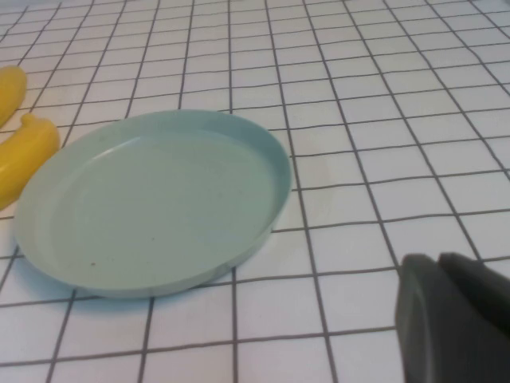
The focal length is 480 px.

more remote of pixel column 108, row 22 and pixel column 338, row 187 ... pixel column 108, row 22
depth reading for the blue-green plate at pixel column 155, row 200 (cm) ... 35.1
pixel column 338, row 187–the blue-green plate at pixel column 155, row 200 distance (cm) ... 13.3
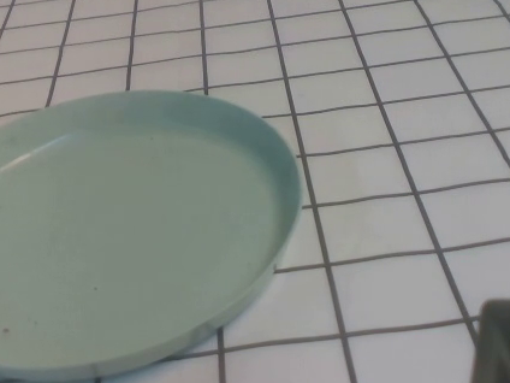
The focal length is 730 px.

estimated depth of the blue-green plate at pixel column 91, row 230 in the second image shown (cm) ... 35.0
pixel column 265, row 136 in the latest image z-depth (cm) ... 37.5
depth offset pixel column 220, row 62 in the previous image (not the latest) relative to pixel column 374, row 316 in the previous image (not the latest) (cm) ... 26.3
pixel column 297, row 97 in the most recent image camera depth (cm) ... 42.8
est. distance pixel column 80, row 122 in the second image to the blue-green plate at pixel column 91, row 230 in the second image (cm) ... 8.7
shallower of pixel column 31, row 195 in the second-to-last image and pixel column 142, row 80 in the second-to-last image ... pixel column 31, row 195 in the second-to-last image
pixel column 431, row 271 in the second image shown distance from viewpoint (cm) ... 30.6
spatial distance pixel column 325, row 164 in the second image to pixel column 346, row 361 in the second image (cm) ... 12.6
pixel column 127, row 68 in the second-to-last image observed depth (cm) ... 53.3
